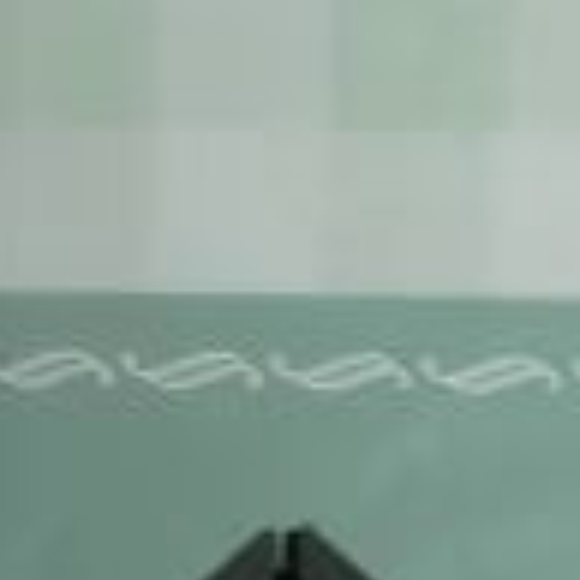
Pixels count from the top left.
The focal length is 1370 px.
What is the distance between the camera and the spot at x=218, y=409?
roughly 34.4 centimetres
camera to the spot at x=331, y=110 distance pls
roughly 33.1 centimetres
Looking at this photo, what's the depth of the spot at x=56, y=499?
roughly 34.9 centimetres
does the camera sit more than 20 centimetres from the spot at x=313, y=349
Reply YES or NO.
YES
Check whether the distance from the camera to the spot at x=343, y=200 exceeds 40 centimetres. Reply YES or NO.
NO
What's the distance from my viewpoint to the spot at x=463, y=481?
roughly 34.6 centimetres
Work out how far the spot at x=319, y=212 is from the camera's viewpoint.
roughly 33.6 centimetres
